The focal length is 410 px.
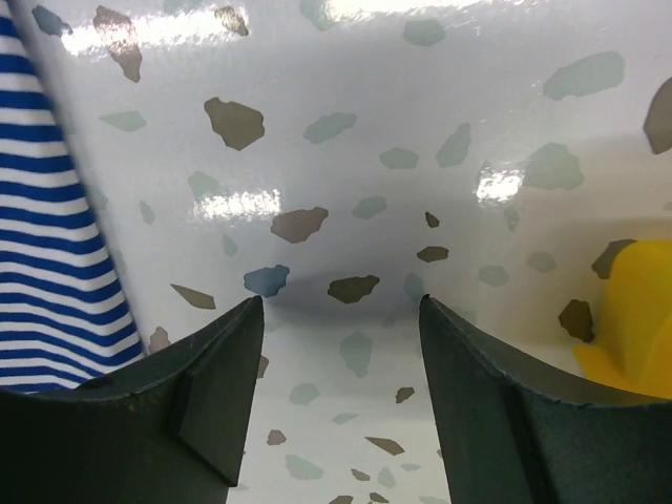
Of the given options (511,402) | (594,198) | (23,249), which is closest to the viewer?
(511,402)

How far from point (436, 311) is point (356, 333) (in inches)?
1.66

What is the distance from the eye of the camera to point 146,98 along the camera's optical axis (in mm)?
130

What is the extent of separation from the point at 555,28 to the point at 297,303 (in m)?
0.119

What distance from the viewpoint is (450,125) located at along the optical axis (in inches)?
4.88

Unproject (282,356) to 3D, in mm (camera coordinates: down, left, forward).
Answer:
(40, 25, 169)

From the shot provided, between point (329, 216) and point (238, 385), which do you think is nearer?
point (238, 385)

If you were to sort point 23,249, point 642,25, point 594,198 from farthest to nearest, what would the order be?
point 23,249 > point 594,198 > point 642,25

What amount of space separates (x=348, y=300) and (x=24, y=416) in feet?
0.383

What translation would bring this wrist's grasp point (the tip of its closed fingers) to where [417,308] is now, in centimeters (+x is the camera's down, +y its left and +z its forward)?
(0.0, -2.8, 0.3)

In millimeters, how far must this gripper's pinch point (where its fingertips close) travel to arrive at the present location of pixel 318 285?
12

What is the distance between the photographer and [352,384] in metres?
0.171

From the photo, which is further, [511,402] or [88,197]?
[88,197]

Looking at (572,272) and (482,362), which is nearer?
(482,362)

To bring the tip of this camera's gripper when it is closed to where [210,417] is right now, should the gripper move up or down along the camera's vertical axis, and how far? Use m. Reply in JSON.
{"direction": "down", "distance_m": 0.017}

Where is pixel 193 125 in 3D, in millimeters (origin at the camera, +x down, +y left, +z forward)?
(-43, 48, 132)

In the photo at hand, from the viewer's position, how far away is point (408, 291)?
15.0 cm

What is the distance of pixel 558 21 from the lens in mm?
110

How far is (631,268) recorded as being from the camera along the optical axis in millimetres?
126

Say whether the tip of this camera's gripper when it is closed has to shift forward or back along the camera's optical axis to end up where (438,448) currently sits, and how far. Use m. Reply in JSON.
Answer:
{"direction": "forward", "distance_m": 0.033}

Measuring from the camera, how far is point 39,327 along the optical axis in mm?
175

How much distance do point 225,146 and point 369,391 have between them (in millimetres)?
111

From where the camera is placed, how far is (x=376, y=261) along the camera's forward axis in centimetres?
14.6

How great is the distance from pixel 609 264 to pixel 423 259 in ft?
0.203

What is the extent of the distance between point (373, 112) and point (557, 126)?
0.054 meters

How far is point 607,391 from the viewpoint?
0.068 meters

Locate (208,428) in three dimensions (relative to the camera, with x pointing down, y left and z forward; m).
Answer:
(0.037, 0.030, 0.090)
